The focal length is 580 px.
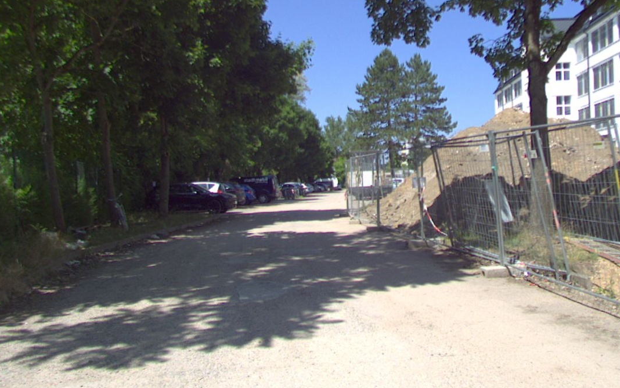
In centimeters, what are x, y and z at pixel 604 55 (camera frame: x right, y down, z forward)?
(3020, -1382, 5732)

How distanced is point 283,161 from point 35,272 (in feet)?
174

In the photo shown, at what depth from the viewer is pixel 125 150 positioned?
28731mm

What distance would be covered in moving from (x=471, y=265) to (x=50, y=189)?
8.47 metres

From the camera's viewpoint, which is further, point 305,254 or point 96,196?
point 96,196

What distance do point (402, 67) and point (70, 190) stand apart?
62426mm

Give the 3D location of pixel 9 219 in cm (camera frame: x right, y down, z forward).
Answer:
(-539, 45, 1085)

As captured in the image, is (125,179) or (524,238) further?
(125,179)

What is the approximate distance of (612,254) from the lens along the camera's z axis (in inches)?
300

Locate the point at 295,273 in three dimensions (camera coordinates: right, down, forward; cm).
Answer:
(-22, 120, 907)

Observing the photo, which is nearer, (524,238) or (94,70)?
(524,238)

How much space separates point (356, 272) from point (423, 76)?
62.9 m

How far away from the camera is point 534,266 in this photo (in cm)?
763

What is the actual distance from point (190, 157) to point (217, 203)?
6.37 meters

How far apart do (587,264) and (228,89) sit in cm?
1449

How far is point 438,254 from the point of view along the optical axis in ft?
34.0

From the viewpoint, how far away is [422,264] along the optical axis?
9362 mm

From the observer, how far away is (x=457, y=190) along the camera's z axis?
1493 centimetres

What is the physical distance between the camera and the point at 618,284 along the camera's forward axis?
6.63m

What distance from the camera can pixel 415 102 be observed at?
68.3m

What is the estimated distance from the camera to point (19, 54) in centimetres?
1179

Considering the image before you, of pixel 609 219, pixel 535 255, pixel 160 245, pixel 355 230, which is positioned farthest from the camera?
pixel 355 230

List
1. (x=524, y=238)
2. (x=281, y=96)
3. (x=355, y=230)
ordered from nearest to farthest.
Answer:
(x=524, y=238), (x=355, y=230), (x=281, y=96)
